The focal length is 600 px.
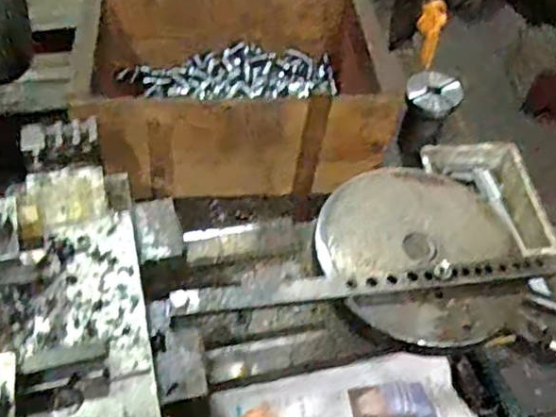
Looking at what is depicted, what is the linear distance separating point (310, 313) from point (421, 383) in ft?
0.507

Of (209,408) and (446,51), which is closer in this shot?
(209,408)

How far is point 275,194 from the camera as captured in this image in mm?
746

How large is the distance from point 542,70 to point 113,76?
1.689m

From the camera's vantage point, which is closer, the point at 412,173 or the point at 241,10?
the point at 412,173

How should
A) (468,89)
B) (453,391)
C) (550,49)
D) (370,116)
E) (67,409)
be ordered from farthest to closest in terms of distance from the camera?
(468,89) > (550,49) > (370,116) > (453,391) > (67,409)

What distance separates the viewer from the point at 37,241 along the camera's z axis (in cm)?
44.4

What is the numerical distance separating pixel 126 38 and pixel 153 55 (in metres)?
0.043

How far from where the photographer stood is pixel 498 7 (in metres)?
2.496

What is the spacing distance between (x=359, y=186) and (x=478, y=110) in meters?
1.957

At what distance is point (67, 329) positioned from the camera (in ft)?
1.361

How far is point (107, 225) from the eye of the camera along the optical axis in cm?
47.3

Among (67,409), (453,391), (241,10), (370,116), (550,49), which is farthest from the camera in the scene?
(550,49)

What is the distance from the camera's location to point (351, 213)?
22.36 inches

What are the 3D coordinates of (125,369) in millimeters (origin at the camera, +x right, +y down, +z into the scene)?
(-102, 107, 399)

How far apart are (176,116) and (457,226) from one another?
0.998ft

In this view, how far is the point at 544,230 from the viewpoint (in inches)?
28.12

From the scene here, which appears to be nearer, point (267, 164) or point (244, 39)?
point (267, 164)

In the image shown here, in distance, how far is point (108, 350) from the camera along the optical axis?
40.7 centimetres

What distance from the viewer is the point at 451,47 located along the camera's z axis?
238.3 centimetres

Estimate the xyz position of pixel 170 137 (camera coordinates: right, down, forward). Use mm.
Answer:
(-116, -77, 652)

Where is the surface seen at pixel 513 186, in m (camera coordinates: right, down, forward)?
(0.297, -0.028, 0.770)

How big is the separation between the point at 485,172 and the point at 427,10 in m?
0.312
